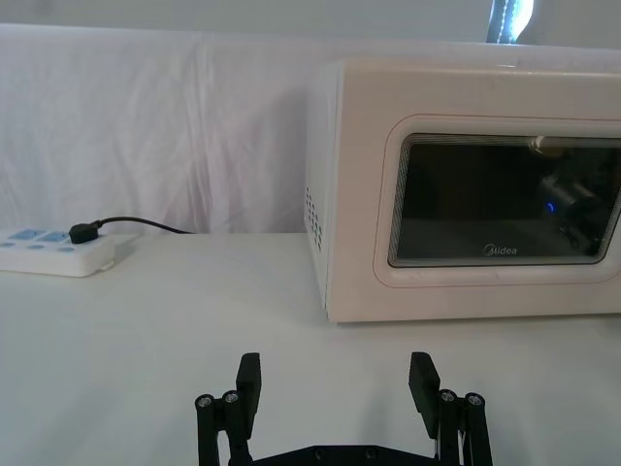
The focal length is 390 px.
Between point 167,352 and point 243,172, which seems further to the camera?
point 243,172

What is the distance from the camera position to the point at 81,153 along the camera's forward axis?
0.637m

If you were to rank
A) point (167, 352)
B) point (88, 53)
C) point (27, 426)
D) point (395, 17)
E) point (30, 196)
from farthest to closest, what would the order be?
point (395, 17)
point (30, 196)
point (88, 53)
point (167, 352)
point (27, 426)

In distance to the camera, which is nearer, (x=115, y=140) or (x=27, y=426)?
(x=27, y=426)

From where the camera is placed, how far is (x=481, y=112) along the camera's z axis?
31.7 cm

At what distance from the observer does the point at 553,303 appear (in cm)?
40.8

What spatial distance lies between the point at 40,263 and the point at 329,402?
408 mm

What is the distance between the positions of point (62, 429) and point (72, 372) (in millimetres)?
64

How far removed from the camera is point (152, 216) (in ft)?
2.233

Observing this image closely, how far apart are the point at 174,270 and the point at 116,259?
9.1 cm

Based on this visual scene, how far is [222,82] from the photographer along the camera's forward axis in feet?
2.013

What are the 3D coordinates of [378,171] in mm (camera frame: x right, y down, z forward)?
(55, -53, 329)

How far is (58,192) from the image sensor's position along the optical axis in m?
0.659

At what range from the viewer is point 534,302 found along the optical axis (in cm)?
40.5

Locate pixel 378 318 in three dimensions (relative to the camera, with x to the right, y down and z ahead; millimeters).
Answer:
(66, 87, 392)

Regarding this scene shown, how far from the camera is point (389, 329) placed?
1.301ft

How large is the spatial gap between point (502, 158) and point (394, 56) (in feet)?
1.160

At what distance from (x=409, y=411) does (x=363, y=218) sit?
161mm

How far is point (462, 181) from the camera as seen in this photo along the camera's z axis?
1.141 feet

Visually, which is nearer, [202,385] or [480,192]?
[202,385]

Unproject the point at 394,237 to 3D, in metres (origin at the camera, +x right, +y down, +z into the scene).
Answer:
(0.075, 0.004, 0.361)

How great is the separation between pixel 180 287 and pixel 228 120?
30.4 cm

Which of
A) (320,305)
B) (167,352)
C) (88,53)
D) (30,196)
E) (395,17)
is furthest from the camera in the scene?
(395,17)
